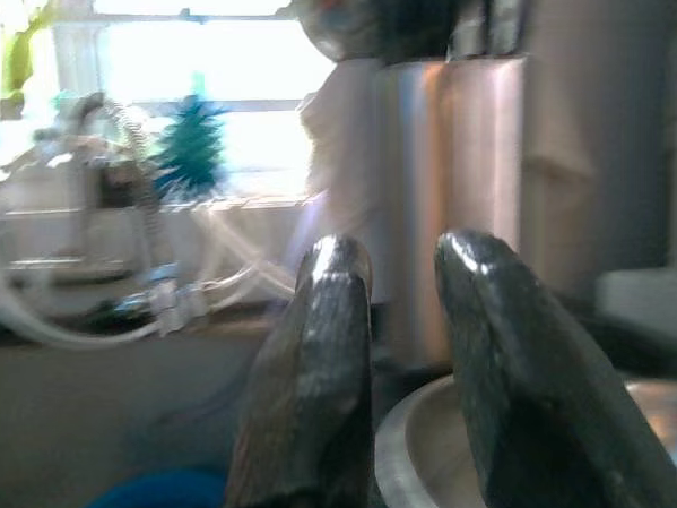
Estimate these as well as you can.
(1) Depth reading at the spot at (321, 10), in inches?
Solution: 16.3 inches
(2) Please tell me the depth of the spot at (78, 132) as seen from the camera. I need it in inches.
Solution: 18.8 inches
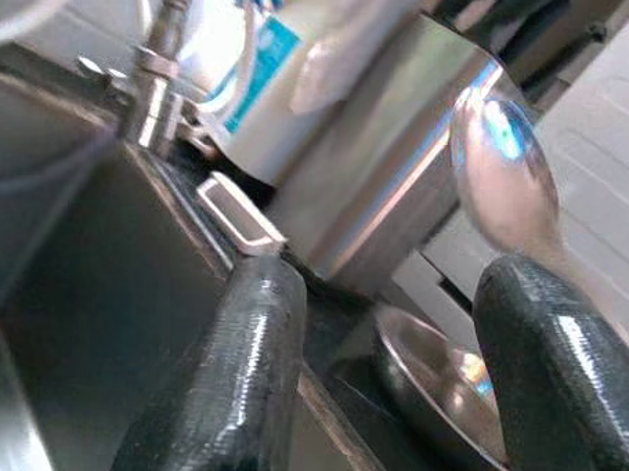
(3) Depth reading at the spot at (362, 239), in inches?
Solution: 18.1 inches
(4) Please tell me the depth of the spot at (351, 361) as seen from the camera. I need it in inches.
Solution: 15.4 inches
